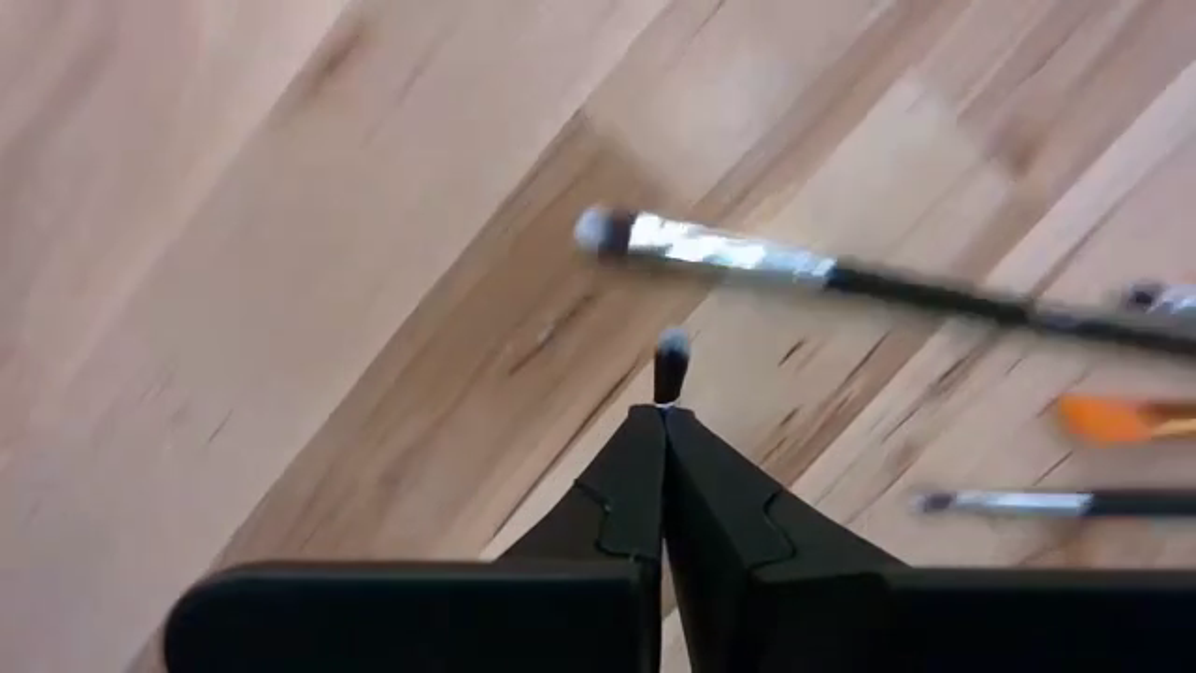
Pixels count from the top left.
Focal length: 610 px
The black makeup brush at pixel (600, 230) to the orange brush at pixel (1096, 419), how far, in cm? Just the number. 12.1
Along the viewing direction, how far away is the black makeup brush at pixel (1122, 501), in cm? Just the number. 14.1
